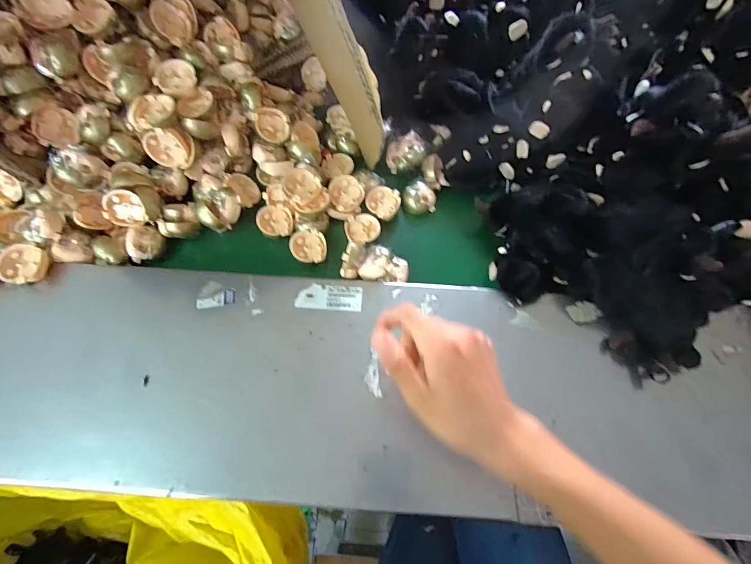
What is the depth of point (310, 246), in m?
0.46
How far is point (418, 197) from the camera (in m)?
0.52
